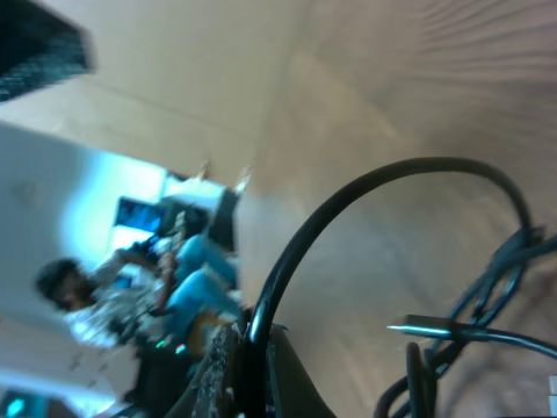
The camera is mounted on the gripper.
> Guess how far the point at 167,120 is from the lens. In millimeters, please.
852
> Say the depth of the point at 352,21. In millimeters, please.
525
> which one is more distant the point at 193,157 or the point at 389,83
point at 193,157
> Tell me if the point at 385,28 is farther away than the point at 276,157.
No.
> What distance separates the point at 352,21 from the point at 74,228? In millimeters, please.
3829
